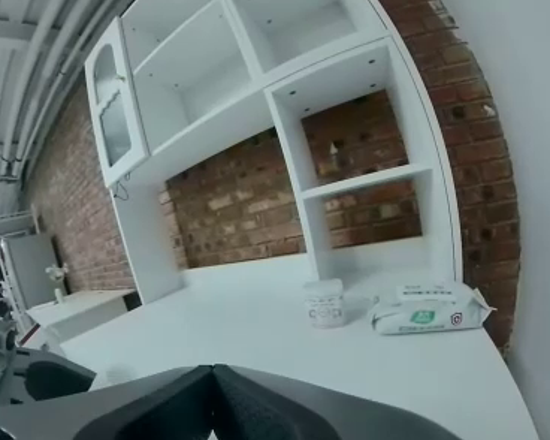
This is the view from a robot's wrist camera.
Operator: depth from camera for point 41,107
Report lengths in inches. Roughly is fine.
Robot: 48
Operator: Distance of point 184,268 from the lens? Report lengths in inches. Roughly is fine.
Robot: 40
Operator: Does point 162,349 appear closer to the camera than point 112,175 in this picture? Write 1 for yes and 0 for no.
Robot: 1
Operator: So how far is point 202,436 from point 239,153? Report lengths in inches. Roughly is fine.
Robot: 34
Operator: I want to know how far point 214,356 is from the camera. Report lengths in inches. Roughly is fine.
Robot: 14
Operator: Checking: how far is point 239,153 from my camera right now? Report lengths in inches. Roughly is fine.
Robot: 33
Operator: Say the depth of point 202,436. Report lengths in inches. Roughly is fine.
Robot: 3
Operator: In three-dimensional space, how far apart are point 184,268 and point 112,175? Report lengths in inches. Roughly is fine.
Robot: 22
